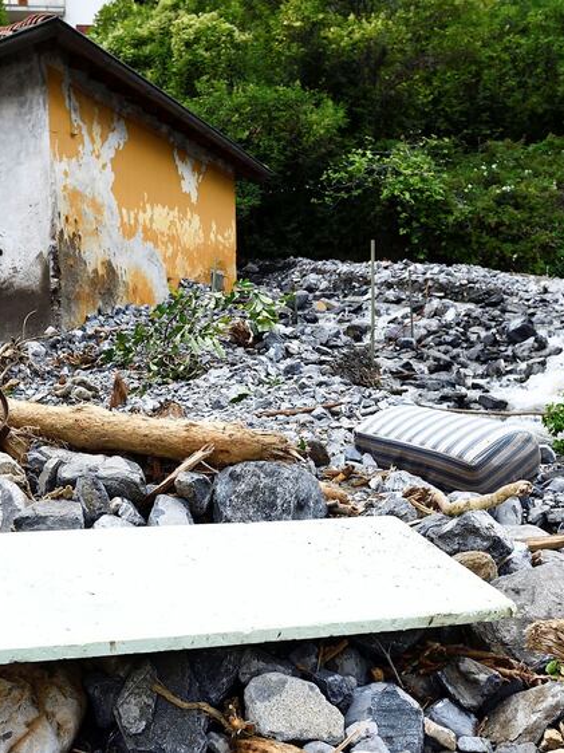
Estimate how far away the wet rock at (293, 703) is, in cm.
191.8
